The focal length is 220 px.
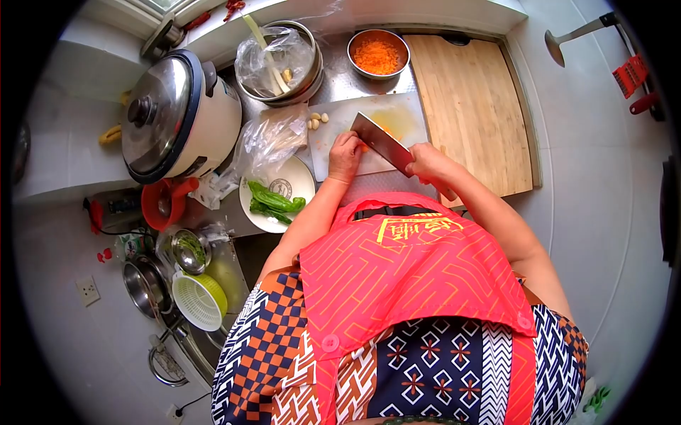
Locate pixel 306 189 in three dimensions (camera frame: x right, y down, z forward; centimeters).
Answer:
(-9.6, -5.4, 52.1)

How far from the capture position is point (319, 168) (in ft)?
1.743

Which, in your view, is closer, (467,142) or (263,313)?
(263,313)

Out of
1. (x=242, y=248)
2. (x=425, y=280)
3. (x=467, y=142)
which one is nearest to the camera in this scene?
(x=425, y=280)

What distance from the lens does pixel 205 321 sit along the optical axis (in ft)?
1.929

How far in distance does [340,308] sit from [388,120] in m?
0.462

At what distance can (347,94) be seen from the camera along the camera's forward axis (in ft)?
1.634

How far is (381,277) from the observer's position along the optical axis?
0.631 ft

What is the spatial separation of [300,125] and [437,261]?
0.435 metres

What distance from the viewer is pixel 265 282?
0.217 meters

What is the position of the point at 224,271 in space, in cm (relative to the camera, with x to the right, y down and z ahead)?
(-38.9, 19.2, 60.3)

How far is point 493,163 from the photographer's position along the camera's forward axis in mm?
498

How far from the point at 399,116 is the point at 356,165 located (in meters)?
0.174

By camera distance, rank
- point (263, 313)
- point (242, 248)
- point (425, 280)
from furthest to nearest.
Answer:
point (242, 248) → point (263, 313) → point (425, 280)

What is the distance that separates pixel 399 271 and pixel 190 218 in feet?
2.149

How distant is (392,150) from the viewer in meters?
0.528

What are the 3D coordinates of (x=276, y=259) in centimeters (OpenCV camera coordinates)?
(-11.5, 7.9, 34.2)

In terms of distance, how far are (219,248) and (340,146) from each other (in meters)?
0.480

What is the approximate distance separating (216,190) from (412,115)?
55.6cm

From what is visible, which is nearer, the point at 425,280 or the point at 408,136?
the point at 425,280

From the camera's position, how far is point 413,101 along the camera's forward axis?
493 mm

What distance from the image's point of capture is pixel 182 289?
58.2 cm

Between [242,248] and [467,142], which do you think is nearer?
[467,142]
